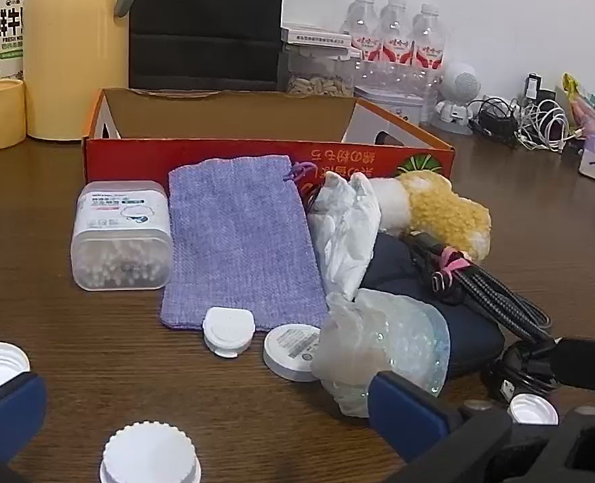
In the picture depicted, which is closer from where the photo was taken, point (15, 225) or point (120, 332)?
point (120, 332)

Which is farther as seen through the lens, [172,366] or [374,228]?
[374,228]

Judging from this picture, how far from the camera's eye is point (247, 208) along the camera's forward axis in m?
0.347

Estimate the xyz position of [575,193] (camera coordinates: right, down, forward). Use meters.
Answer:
(0.427, -0.073, 0.687)

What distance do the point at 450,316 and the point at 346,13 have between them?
714mm

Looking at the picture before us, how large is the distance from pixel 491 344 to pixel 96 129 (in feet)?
1.174

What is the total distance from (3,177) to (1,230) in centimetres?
13.3

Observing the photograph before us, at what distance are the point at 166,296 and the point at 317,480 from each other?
153 mm

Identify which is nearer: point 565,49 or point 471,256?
point 471,256

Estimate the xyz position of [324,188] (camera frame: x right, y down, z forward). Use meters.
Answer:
(0.020, -0.037, 0.358)

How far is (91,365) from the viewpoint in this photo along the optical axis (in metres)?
0.244

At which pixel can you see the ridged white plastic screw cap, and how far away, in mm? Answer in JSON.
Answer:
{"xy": [150, 468], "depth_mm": 177}

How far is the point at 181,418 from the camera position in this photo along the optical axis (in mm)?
223

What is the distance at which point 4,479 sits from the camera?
61 millimetres

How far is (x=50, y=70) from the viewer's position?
536mm

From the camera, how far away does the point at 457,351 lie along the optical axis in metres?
0.264

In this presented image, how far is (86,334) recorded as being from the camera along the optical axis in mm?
265

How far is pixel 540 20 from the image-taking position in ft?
3.021
